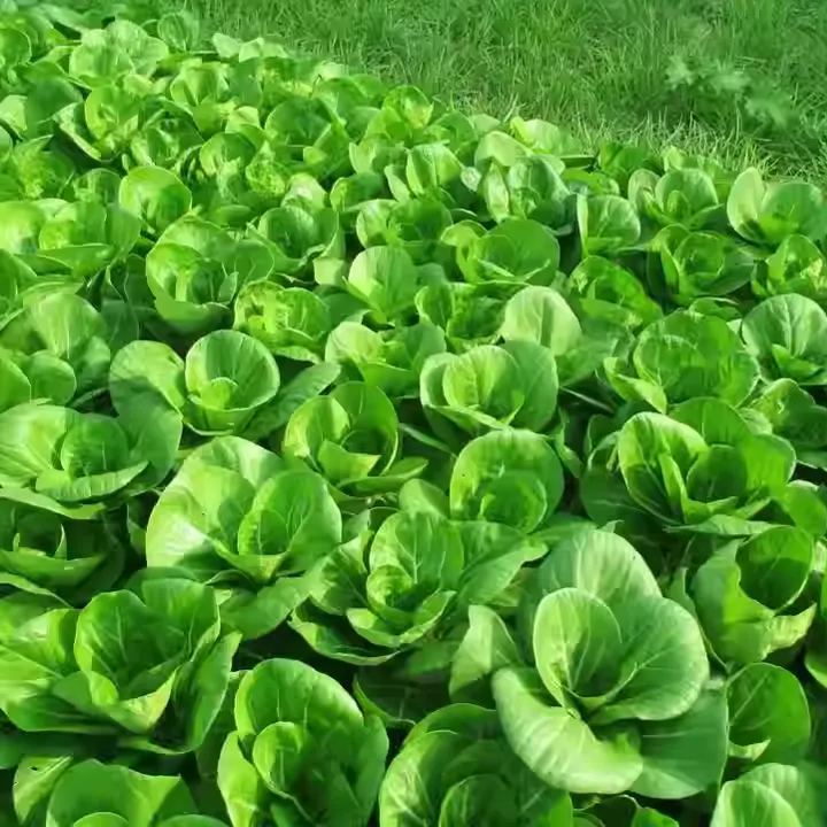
**i need the depth for the spot at (294, 685)
Round it.**
1.6 m

**how far apart the spot at (287, 358) and the rosette of leaves at (601, 678)
Round it.**
0.7 m

**What's the depth to the rosette of leaves at (601, 678)? Round it.**
1.7 m

